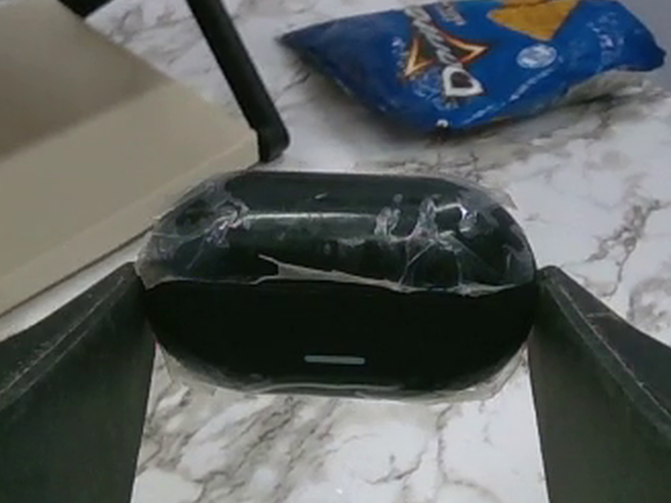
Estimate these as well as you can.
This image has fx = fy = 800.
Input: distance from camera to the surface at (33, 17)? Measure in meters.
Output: Looks like 0.600 meters.
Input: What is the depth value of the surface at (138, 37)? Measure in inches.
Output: It's roughly 25.5 inches from the lens.
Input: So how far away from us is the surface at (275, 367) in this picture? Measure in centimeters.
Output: Maybe 13.4 centimeters.
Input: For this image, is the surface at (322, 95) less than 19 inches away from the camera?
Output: no
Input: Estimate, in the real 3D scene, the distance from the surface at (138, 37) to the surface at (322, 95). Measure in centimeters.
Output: Close to 16.0 centimeters.
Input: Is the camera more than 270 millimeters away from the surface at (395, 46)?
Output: yes
